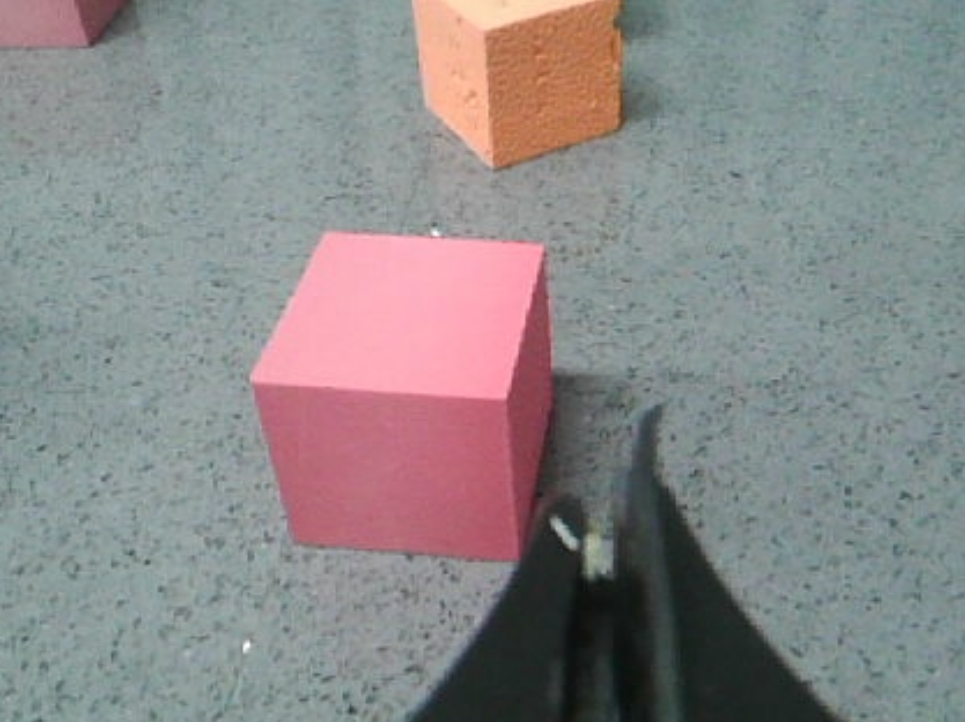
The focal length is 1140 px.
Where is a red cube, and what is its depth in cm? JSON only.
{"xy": [401, 382], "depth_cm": 26.7}
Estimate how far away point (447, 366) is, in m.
0.271
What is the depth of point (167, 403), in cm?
34.8
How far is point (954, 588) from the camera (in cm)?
28.9
